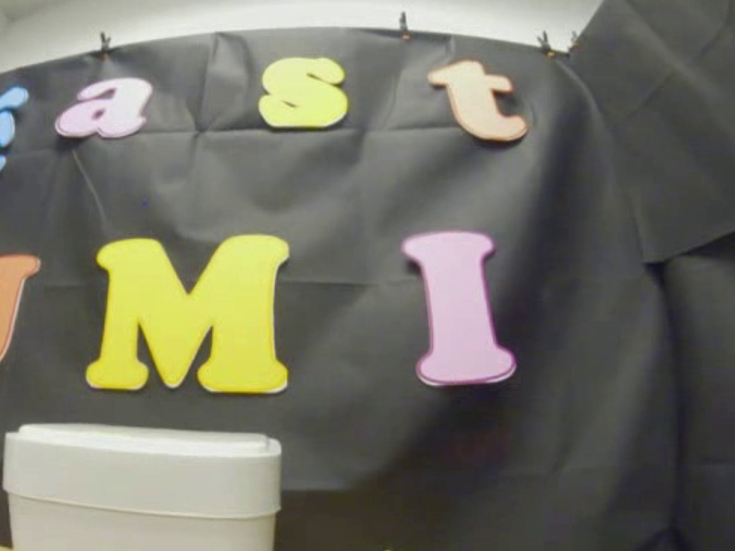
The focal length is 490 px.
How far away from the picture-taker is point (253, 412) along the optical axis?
73.4 centimetres

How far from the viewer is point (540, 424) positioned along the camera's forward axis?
74.7cm

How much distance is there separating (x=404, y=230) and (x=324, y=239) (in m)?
0.15

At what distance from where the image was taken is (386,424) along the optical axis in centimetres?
72.9

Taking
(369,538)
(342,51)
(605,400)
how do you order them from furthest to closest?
(342,51) > (605,400) > (369,538)

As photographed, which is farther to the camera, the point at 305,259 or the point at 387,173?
the point at 387,173

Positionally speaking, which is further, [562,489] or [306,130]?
[306,130]

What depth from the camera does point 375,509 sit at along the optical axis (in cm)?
68.4

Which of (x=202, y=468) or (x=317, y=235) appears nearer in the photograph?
(x=202, y=468)

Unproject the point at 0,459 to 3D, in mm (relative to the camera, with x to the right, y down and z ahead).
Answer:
(-648, 353, 604)

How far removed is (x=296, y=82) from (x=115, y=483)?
103.5 centimetres

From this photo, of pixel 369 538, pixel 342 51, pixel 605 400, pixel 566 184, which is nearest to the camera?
pixel 369 538

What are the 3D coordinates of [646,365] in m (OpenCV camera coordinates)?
(0.534, 0.155, 0.772)

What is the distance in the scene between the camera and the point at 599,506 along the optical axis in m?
0.69

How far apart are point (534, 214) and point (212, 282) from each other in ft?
2.01

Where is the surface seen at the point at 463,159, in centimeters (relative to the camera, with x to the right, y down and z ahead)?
(20.3, -27.3, 94.1)

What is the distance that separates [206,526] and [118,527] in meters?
0.06

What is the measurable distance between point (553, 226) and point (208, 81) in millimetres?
842

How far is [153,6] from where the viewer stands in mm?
1469

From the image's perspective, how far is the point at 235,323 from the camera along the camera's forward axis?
0.79 metres

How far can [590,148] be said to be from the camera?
3.102 ft

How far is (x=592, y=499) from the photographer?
69.7cm

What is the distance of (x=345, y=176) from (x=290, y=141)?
0.490 ft
